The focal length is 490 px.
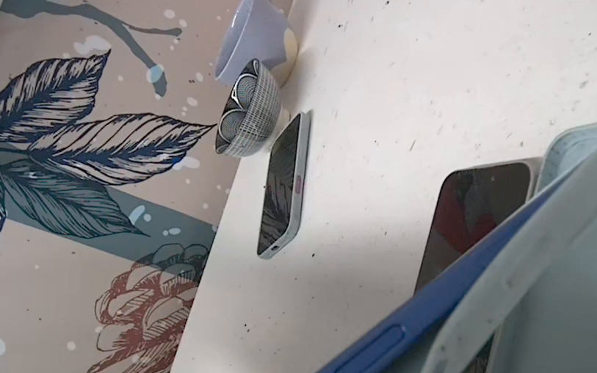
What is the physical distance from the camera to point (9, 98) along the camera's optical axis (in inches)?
28.67

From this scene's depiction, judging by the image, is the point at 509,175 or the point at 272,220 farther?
the point at 272,220

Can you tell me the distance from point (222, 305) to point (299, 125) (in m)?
0.22

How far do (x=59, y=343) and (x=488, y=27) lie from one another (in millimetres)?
662

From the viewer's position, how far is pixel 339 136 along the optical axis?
1.576 feet

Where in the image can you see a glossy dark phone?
(476, 224)

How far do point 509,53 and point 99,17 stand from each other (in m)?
0.63

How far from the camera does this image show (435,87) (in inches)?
14.33

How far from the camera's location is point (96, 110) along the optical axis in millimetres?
765

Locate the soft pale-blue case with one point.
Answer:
(544, 224)

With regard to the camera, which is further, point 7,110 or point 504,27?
point 7,110

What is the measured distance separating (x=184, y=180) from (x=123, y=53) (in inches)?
7.14

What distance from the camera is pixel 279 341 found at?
17.11 inches

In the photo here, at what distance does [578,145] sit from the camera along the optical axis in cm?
22.5

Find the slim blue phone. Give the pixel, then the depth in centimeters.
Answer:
(370,361), 9.3 centimeters

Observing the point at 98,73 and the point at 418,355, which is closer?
the point at 418,355

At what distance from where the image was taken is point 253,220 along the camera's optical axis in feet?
2.02

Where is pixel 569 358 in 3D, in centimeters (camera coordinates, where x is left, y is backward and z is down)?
(-11.3, -18.5, 6.7)

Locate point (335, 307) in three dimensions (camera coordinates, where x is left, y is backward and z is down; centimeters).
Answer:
(-3.0, -37.1, 8.7)

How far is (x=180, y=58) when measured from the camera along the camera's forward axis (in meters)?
0.82
